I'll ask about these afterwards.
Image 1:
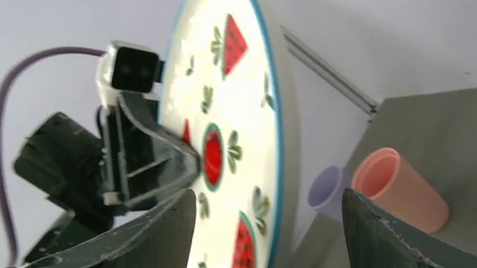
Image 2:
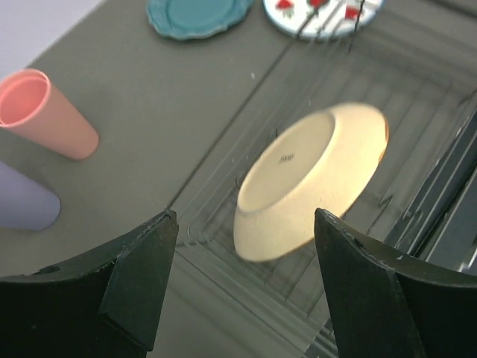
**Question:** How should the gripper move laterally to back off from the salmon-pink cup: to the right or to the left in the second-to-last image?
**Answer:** left

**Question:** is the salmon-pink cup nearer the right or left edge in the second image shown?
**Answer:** left

